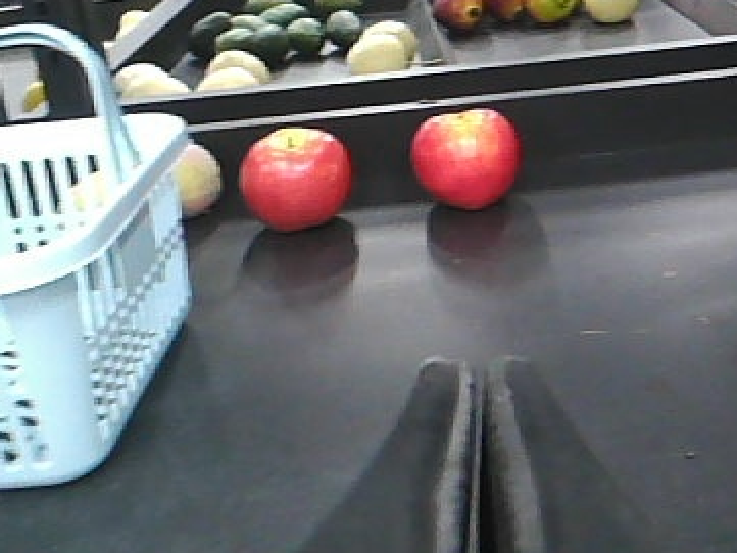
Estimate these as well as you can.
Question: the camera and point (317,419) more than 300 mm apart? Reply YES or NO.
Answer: YES

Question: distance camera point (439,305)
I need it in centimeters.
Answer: 76.3

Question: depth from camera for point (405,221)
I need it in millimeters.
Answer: 922

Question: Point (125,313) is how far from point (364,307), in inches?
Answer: 7.5

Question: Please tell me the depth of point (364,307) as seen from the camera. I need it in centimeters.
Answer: 77.8

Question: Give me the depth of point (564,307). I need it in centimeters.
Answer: 72.9

